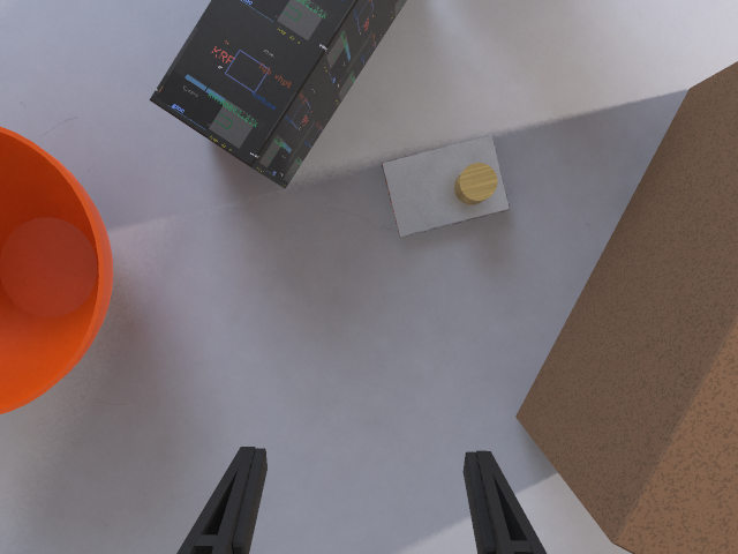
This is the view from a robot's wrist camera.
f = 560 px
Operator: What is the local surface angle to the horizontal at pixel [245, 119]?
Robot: roughly 0 degrees
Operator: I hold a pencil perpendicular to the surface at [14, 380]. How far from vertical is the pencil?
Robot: roughly 63 degrees
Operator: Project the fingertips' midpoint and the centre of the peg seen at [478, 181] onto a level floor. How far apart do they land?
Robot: roughly 10 centimetres
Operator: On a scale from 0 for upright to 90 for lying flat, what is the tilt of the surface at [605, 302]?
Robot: roughly 0 degrees
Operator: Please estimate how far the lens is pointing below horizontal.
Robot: roughly 87 degrees
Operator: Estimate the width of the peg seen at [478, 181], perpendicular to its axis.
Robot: roughly 2 centimetres
